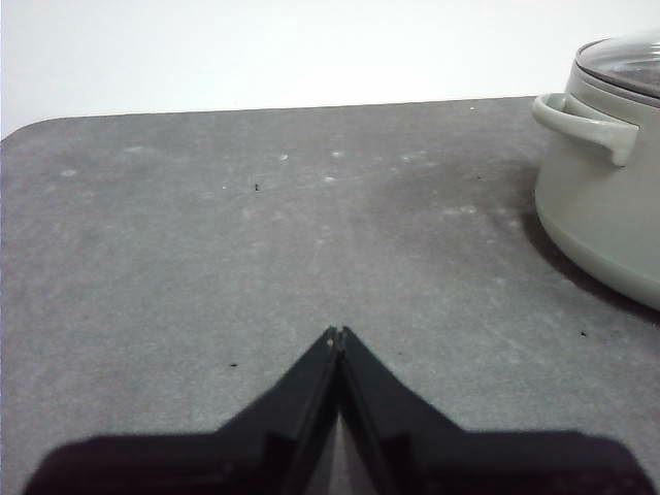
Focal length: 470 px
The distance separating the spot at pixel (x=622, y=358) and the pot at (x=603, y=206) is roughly 9.4 cm.
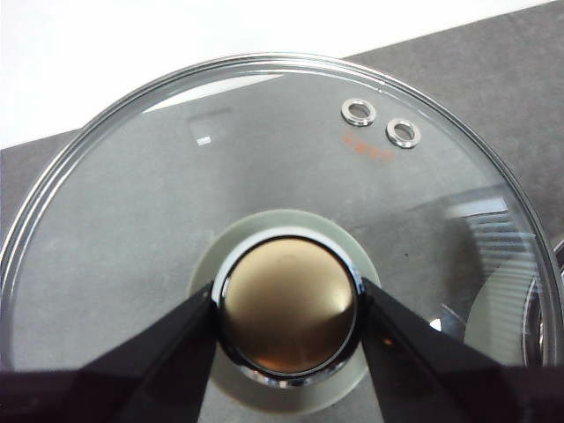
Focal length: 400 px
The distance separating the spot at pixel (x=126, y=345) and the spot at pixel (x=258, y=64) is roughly 13.4 cm.
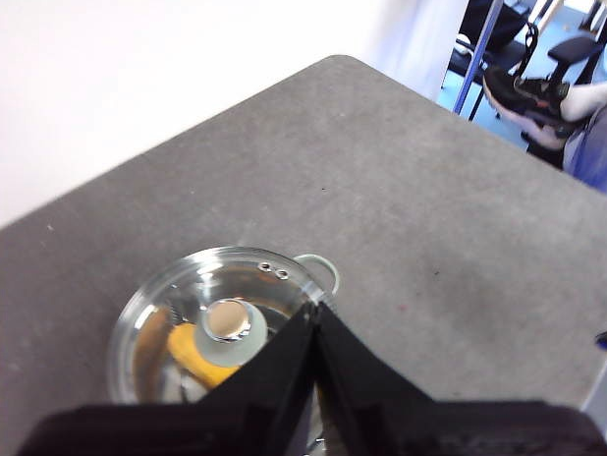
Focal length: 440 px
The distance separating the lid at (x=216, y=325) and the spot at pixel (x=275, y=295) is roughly 12.5 cm.
